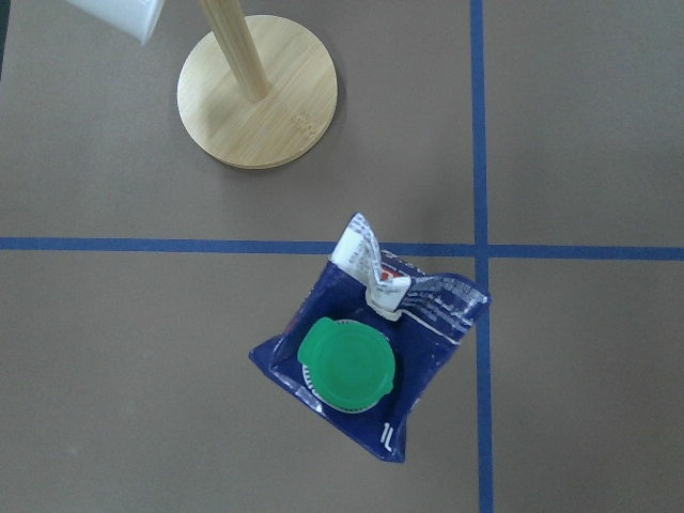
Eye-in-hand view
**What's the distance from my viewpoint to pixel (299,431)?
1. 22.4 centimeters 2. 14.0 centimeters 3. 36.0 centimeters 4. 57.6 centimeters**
3

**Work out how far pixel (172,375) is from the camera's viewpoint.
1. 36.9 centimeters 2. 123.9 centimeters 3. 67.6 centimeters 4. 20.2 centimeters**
1

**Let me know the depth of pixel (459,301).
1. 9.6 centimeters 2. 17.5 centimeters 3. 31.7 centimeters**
2

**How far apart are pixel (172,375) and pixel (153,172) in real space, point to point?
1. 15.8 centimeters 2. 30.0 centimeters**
1

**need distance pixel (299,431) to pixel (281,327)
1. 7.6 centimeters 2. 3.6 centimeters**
1

